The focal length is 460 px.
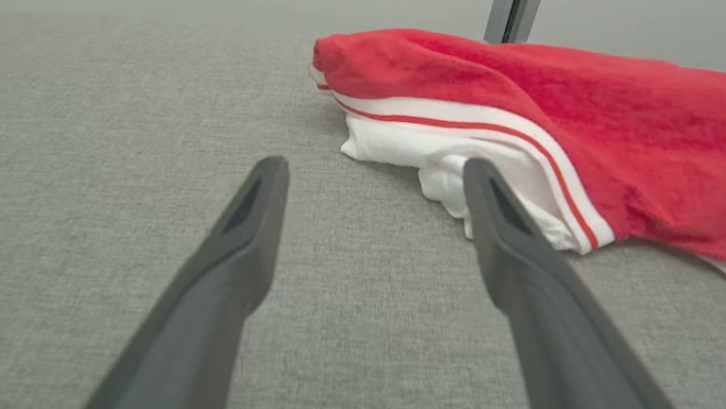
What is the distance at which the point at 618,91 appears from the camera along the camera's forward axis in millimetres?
212

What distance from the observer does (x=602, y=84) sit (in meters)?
0.213

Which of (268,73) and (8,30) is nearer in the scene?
(268,73)

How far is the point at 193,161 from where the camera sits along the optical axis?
231mm

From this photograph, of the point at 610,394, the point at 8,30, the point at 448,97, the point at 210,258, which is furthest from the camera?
the point at 8,30

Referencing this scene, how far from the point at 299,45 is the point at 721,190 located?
28.4 cm

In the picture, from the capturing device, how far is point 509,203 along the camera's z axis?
0.287 ft

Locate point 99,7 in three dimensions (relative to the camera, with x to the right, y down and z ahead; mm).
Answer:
(-383, -285, 647)

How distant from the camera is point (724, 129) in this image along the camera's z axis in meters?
0.203

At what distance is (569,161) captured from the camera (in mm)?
196

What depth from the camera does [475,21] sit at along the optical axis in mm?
651

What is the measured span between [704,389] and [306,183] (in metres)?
0.178

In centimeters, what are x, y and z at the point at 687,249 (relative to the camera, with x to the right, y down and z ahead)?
(14.6, 2.1, 20.1)

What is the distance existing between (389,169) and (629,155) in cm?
11.6

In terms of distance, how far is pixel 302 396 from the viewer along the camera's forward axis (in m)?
0.156

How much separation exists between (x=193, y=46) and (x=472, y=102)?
0.230 metres

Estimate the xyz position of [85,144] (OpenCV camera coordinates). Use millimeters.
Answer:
(-141, -31, 238)

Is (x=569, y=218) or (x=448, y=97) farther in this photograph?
(x=448, y=97)

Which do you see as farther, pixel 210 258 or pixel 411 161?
pixel 411 161

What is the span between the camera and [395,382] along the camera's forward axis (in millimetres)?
160

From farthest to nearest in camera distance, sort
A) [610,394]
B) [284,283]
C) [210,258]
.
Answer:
[284,283] → [210,258] → [610,394]

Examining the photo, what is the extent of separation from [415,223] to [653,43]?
68.4 centimetres

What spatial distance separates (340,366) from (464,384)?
0.042 m
